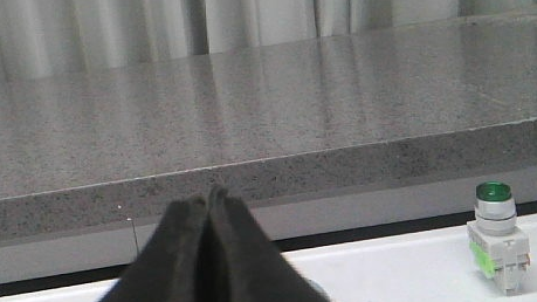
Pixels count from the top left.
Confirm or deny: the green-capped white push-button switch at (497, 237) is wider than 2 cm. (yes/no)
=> Yes
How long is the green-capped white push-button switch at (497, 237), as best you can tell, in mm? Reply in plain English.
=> Tip to tip, the green-capped white push-button switch at (497, 237) measures about 86 mm.
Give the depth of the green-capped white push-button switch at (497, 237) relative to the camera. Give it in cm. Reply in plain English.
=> The distance from the camera to the green-capped white push-button switch at (497, 237) is 43.2 cm.
